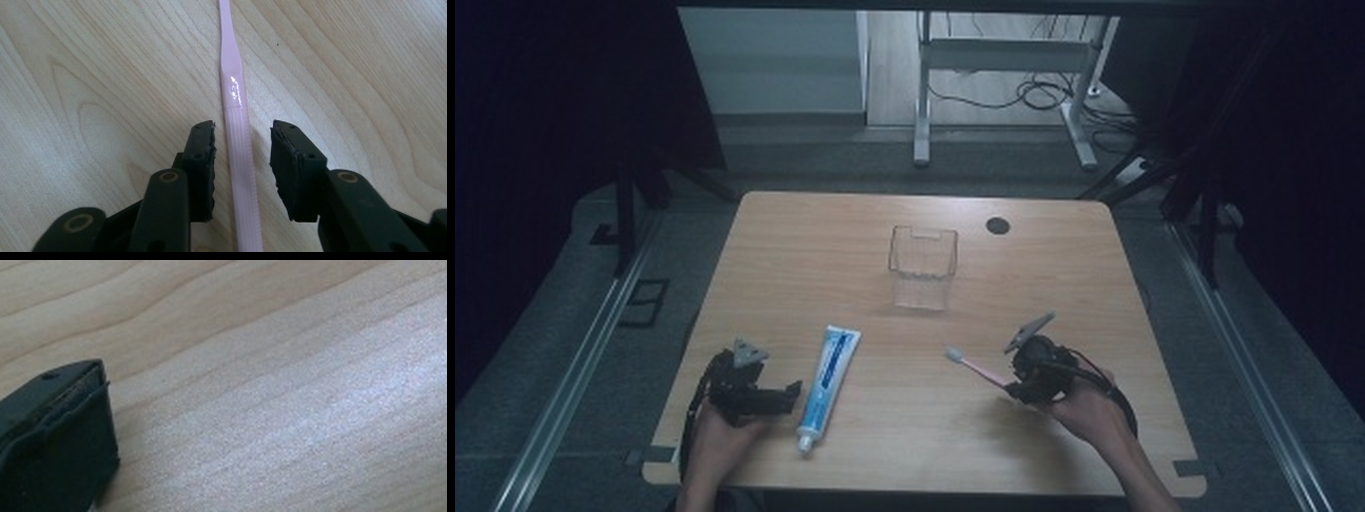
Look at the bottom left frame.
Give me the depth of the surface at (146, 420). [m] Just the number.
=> 0.106
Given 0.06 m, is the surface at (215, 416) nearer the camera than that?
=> no
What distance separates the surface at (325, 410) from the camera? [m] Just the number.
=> 0.101
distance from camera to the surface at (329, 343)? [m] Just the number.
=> 0.107
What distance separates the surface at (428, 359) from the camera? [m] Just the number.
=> 0.102
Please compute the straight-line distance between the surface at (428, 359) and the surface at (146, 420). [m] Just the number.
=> 0.071
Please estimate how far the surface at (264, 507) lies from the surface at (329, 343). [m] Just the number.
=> 0.044
